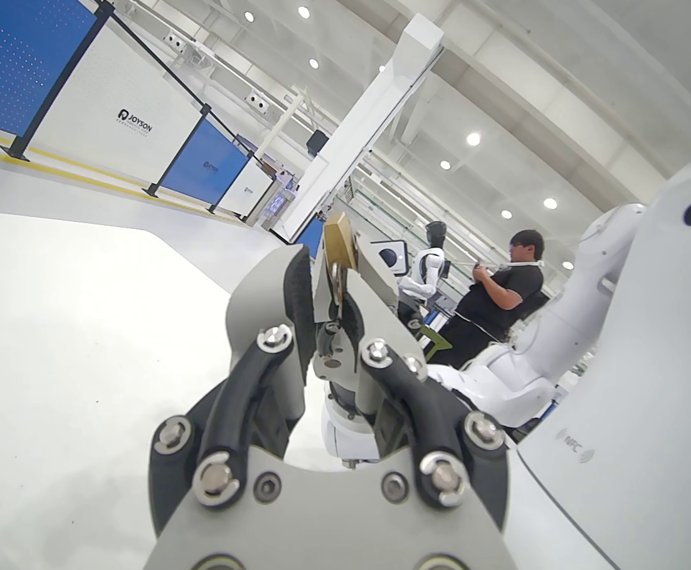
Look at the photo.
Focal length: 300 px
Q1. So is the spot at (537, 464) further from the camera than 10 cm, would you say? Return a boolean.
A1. true

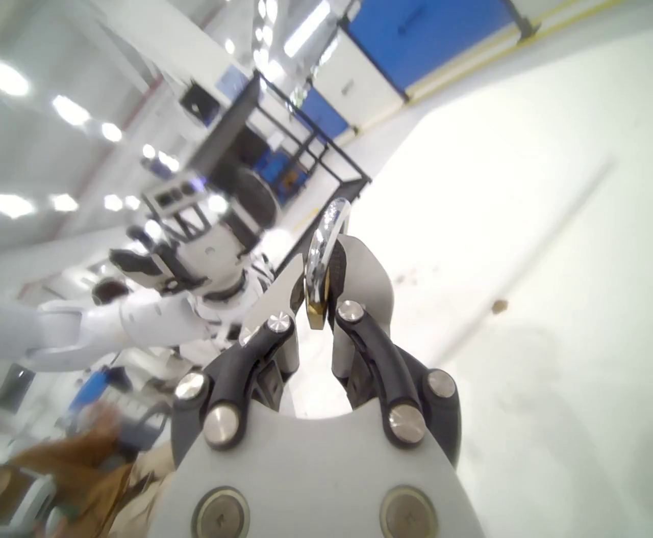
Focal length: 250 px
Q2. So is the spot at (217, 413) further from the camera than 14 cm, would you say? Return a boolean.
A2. false

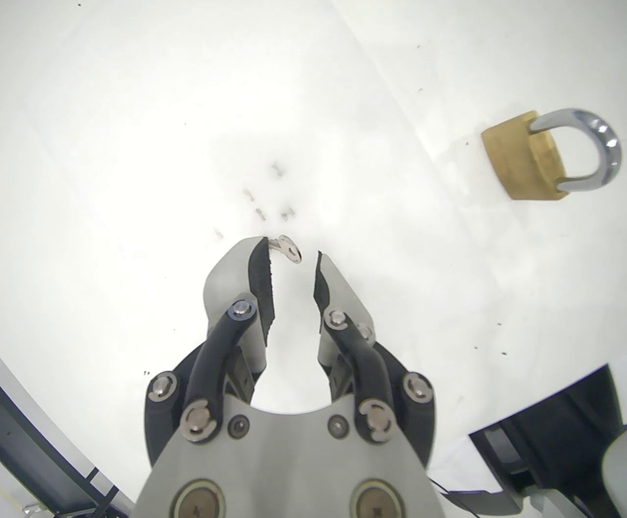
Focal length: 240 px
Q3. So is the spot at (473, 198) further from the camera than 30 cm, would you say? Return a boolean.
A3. false

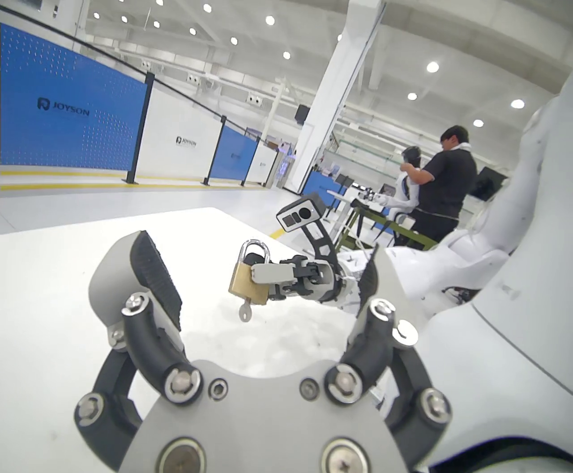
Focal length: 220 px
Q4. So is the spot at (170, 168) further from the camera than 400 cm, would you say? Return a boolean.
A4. false

